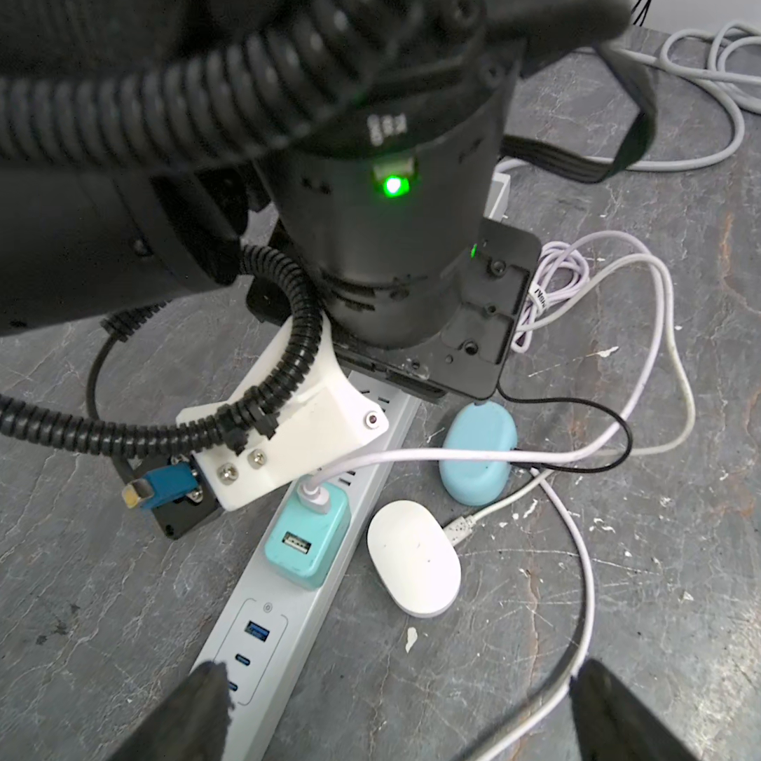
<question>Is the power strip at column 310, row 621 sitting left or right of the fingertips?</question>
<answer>Easy: left.</answer>
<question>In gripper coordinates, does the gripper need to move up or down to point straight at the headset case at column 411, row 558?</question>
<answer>Move the gripper down.</answer>
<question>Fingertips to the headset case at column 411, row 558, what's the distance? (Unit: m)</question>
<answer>Roughly 0.153 m.</answer>
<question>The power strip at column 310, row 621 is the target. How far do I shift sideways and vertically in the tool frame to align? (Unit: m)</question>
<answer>The gripper should go 0.044 m left and 0.114 m down.</answer>
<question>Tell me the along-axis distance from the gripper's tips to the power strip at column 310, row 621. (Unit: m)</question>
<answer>The power strip at column 310, row 621 is 0.108 m ahead.</answer>
